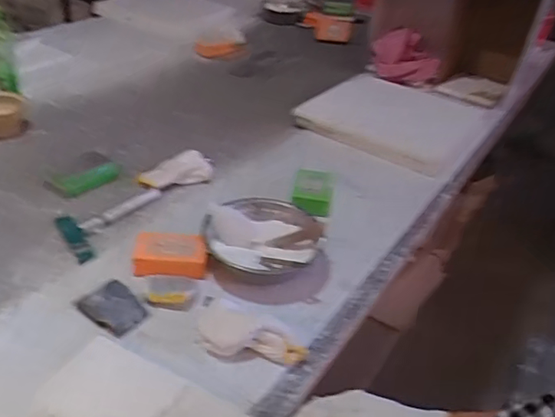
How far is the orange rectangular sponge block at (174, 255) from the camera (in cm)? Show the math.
Edges: (132, 255), (208, 258)
Real size ~ 10.2 cm
Apparent size = sqrt((208 - 132)**2 + (258 - 255)**2) = 76 px
Focal length ~ 540 px
Distance from the camera = focal length * real size / apparent size = 540 * 10.2 / 76 = 72.5 cm
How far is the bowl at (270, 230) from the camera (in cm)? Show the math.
Edges: (203, 222), (322, 242)
Real size ~ 17.0 cm
Apparent size = sqrt((322 - 203)**2 + (242 - 222)**2) = 121 px
Distance from the camera = focal length * real size / apparent size = 540 * 17.0 / 121 = 75.9 cm
